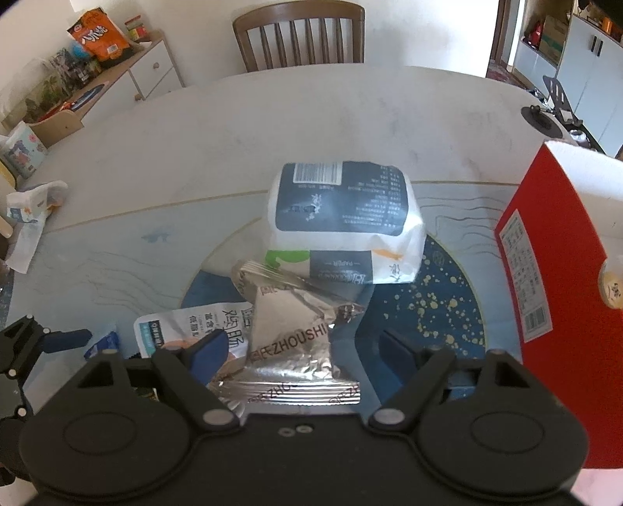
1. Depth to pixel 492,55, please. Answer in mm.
approximately 1842 mm
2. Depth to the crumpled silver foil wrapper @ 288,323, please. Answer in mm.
approximately 155 mm
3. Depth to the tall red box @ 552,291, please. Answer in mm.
approximately 137 mm
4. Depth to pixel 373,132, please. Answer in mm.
approximately 302 mm
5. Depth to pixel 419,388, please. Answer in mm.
approximately 63 mm
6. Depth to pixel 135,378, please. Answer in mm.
approximately 70 mm
